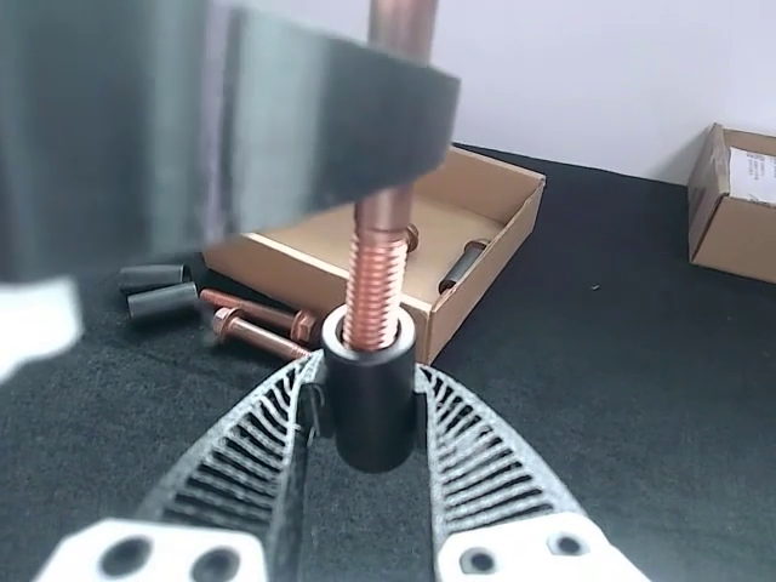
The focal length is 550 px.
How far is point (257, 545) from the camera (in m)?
0.076
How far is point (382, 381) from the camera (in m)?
0.112
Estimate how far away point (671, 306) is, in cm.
32.6
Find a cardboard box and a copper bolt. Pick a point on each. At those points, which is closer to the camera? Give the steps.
Cardboard box: pixel (478, 197), depth ≈ 38.1 cm
Copper bolt: pixel (227, 321), depth ≈ 28.2 cm
Compare the depths: 28.2 < 38.1
Answer: copper bolt
